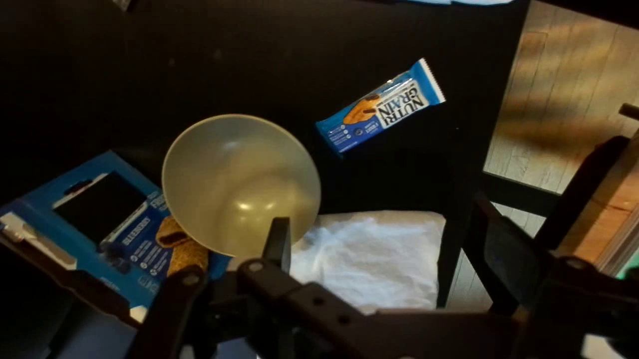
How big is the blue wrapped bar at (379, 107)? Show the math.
True size ≈ 13.2 cm
Edge pixels: (322, 137), (434, 79)
Size in the image = √((434 − 322)² + (137 − 79)²) = 126 px
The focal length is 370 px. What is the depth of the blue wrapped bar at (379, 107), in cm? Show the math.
Depth = focal length × true size / size in the image = 370 × 13.2 / 126 = 38.8 cm
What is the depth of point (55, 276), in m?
0.292
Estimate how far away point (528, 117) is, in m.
1.124
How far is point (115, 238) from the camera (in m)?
0.348
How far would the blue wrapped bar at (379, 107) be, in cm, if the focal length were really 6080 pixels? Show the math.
Depth = focal length × true size / size in the image = 6080 × 13.2 / 126 = 637.0 cm
